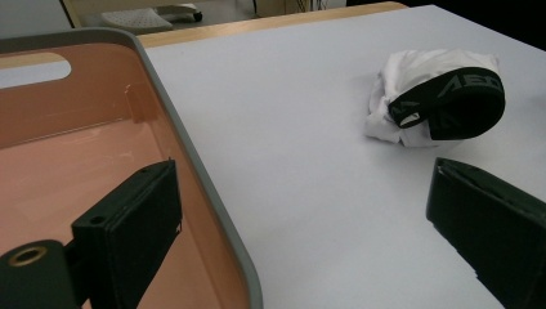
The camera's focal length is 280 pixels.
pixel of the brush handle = brush handle not visible
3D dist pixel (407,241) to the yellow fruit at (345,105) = not visible
depth at the black elastic waistband at (459,104) = 241 millimeters
